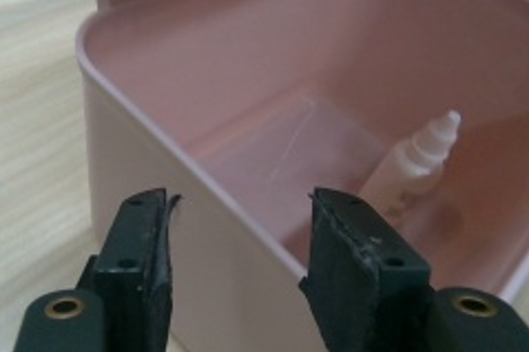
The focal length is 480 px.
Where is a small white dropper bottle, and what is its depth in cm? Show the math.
Position in the image: (403, 178)
Edges: (397, 144), (439, 181)
Span in pixels = sqrt((439 - 397)**2 + (181 - 144)**2) = 56 px
True span ~ 2.9 cm
Distance from the camera = focal length * true span / span in pixels = 480 * 2.9 / 56 = 24.9 cm
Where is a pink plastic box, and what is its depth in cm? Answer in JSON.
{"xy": [266, 69], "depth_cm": 30.0}
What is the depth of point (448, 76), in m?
0.282
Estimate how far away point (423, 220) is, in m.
0.309
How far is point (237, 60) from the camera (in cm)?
27.3
